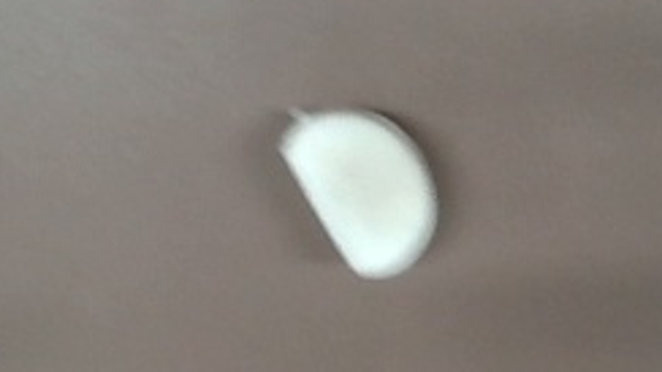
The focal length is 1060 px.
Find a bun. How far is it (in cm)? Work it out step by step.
Location: (364, 188)
Edges: (325, 108), (413, 261)
Size in the image = √((413 − 325)² + (261 − 108)²) = 177 px
True size ≈ 6.4 cm
Distance = focal length × true size / size in the image = 1060 × 6.4 / 177 = 38.3 cm
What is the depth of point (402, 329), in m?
0.429
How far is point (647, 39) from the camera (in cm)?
39.6
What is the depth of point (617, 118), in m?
0.405
